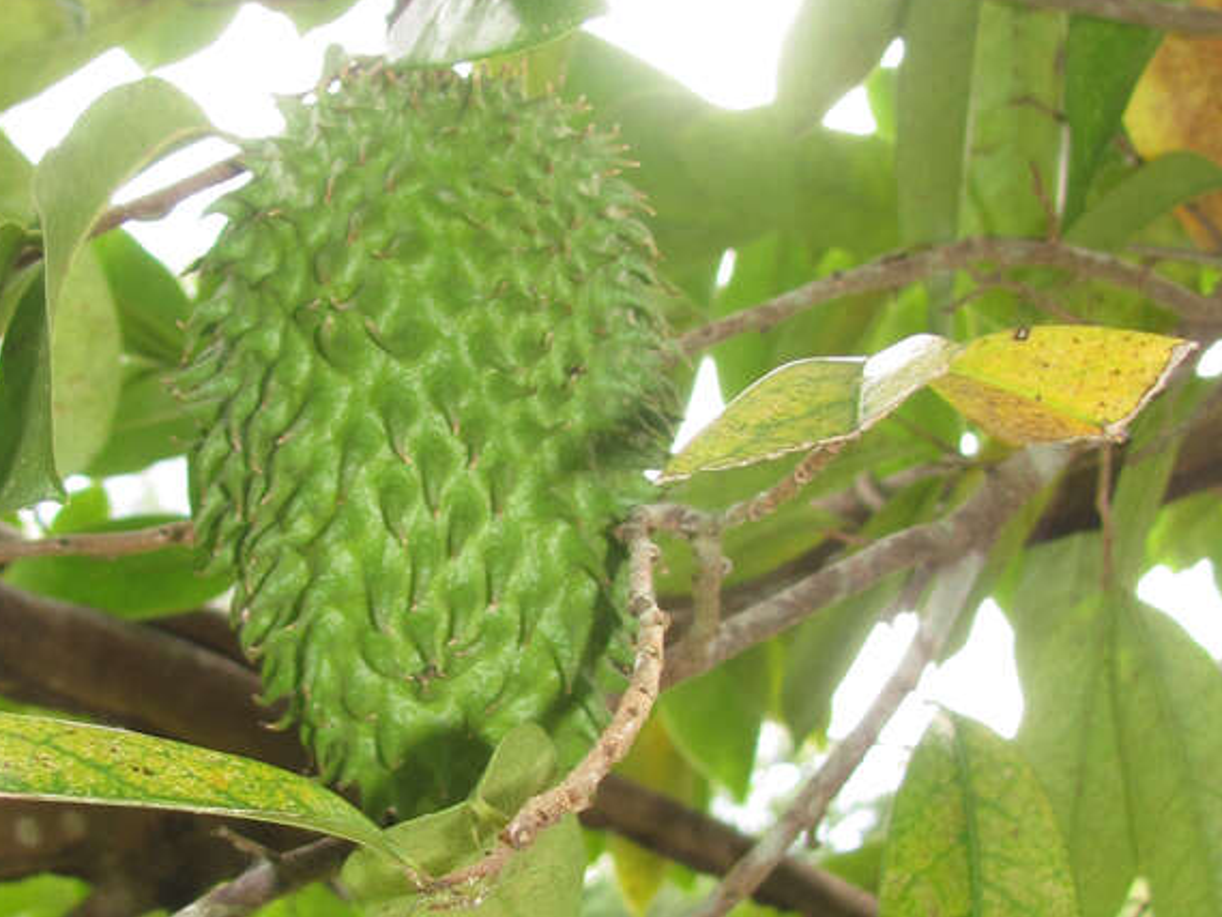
I'd like to know the width of the green spiny fruit seen at (432, 424). Use meters.
Answer:
Around 0.099 meters
Please estimate the real-world length of the green spiny fruit seen at (432, 424), taking its longest visible dimension. Use meters.
Answer:
Around 0.158 meters
